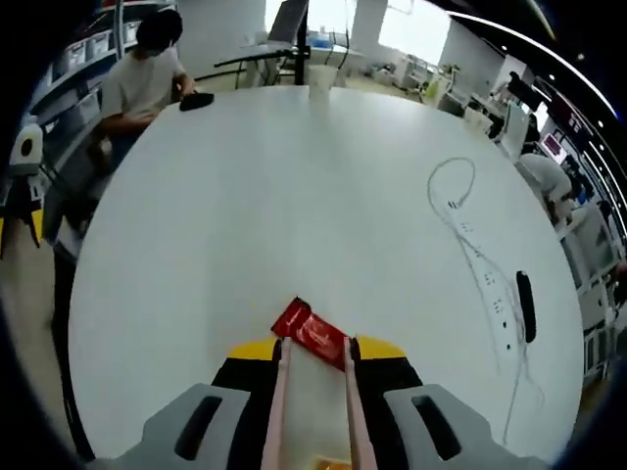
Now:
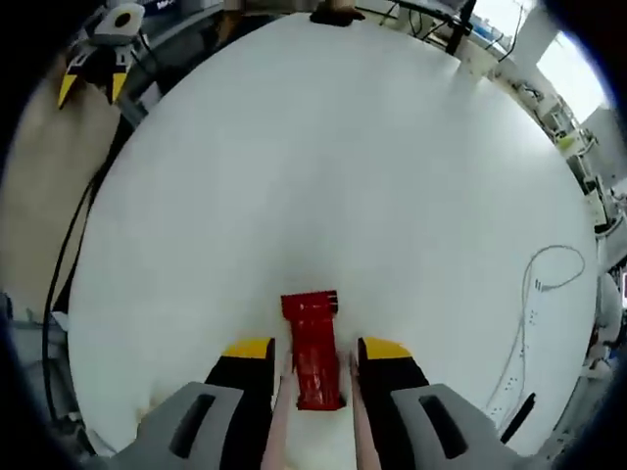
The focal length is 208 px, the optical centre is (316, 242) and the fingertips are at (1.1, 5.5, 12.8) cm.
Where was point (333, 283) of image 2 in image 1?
[294, 294]
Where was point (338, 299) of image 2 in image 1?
[304, 302]
